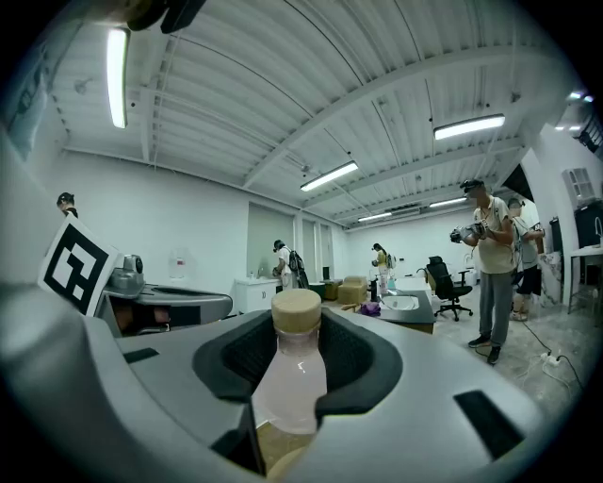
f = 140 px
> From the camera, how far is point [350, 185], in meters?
3.126 m.
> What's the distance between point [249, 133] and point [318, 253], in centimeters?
382.8 cm.
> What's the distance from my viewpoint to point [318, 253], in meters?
4.660 m.
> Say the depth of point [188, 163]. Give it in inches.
80.7 in.
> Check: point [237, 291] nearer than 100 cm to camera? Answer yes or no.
No.
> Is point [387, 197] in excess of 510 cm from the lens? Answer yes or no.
No.
